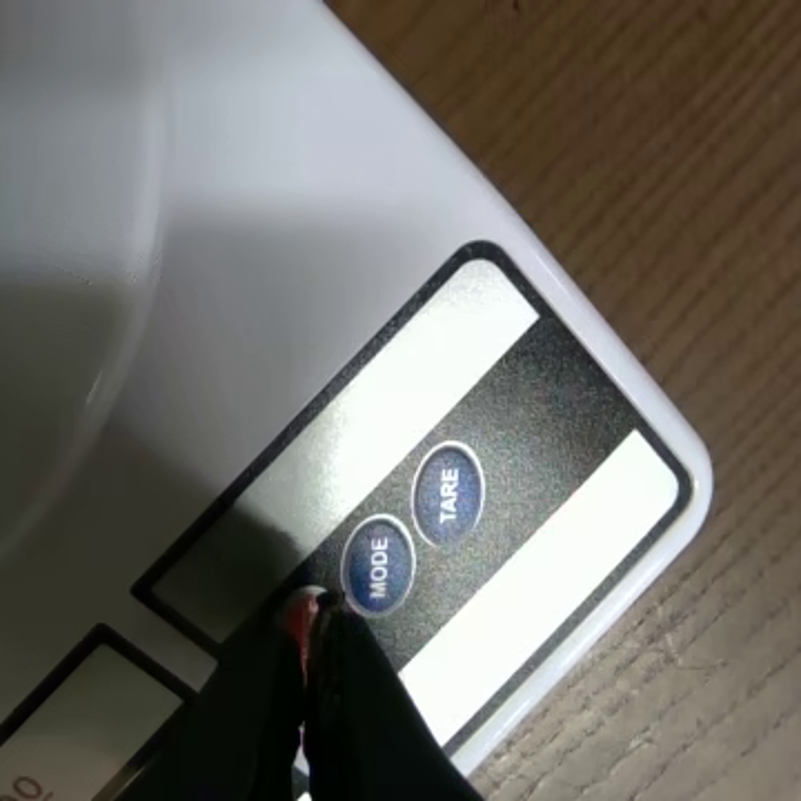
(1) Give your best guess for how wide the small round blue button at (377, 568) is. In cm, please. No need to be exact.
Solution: 1
